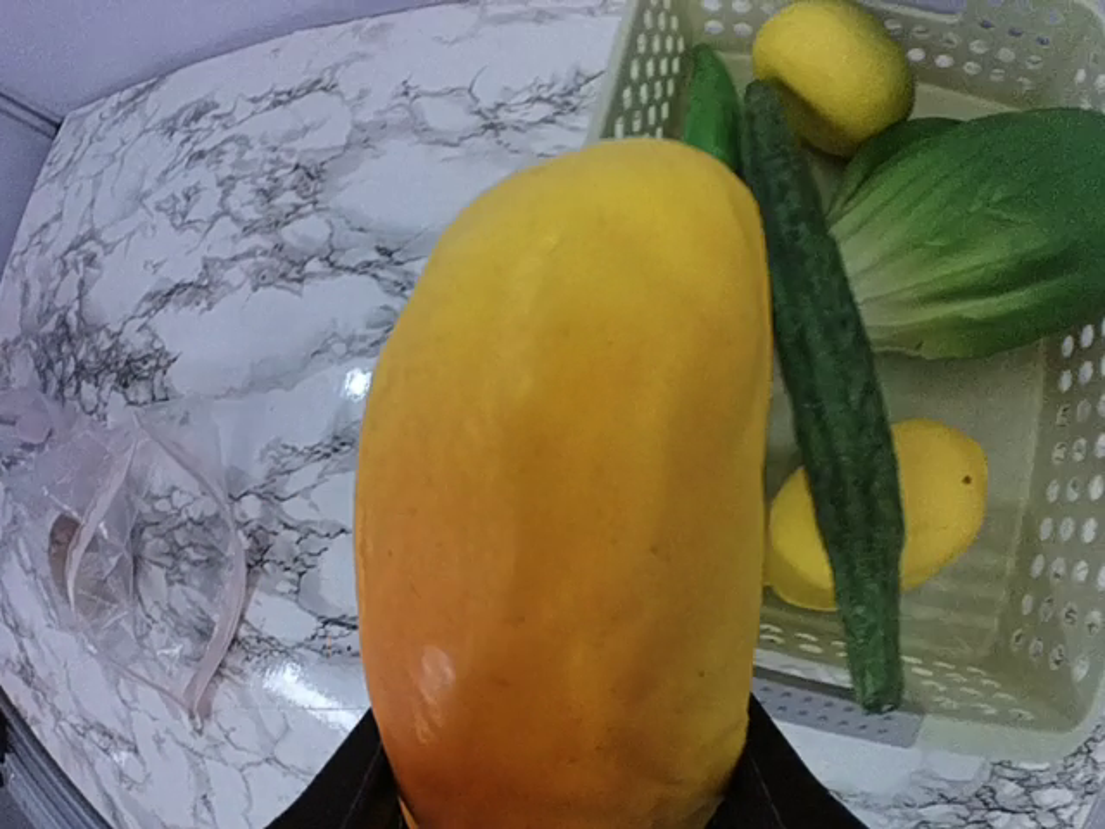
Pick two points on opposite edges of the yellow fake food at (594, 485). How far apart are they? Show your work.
Physical size ~ 4.9 cm
Opposite edges: (358, 477), (762, 492)
Size in the image = sqrt((762 - 358)**2 + (492 - 477)**2) = 404 px
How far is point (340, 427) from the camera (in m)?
0.306
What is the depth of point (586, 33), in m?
0.298
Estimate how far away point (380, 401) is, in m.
0.069
